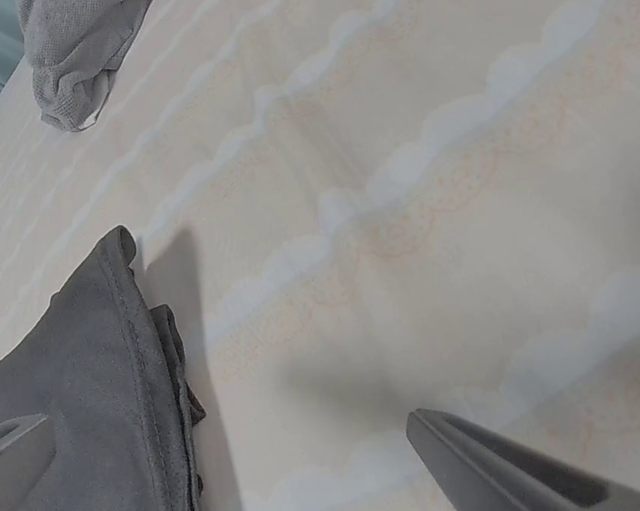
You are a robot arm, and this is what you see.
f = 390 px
In terms of distance to the camera, which is greater: the surface at (281, 234) or the surface at (464, 116)?
Answer: The surface at (281, 234) lies farther out.
What distance is the surface at (291, 127) from the camera at? A rough figure will do.
Answer: I'd say 17 centimetres.
Find the depth of the surface at (208, 253). A rough figure will do.
Answer: 17 centimetres or so.
Has the surface at (238, 296) got more than 8.6 centimetres of space between it and the camera? True or false?
Answer: True.
Let me know the depth of the surface at (539, 225). A rough figure will do.
Answer: About 11 centimetres from the camera.
